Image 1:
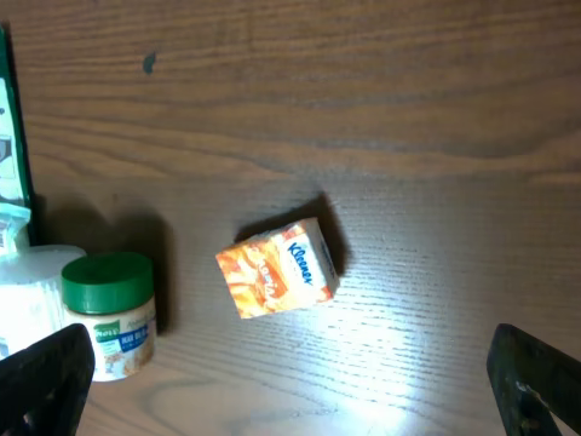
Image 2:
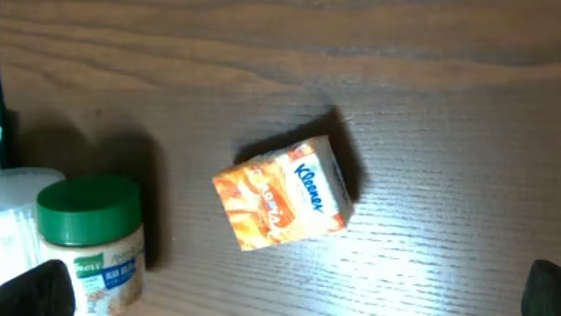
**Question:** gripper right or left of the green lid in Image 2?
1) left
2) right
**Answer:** 2

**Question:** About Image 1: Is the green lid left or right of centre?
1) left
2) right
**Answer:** 1

